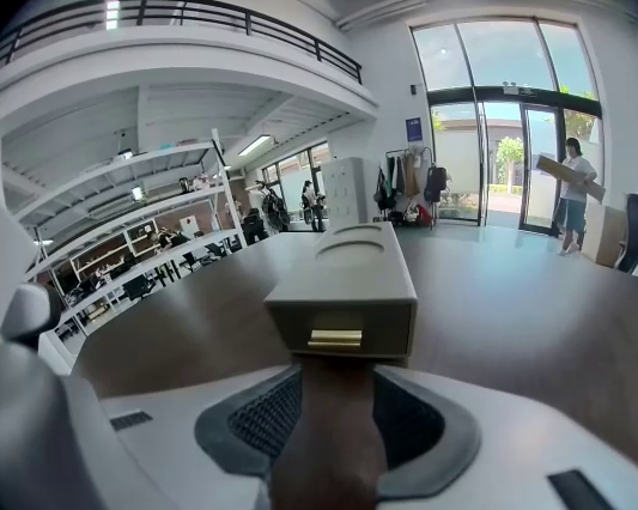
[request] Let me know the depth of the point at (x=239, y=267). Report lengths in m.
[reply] 0.446 m
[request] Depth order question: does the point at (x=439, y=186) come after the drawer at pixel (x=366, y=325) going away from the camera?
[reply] yes
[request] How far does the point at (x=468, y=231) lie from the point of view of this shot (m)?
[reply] 2.761 m
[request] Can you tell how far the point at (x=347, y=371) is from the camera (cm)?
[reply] 13.4 cm
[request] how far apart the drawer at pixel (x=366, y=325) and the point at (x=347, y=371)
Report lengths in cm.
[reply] 5.6 cm
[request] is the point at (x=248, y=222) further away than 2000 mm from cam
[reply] yes
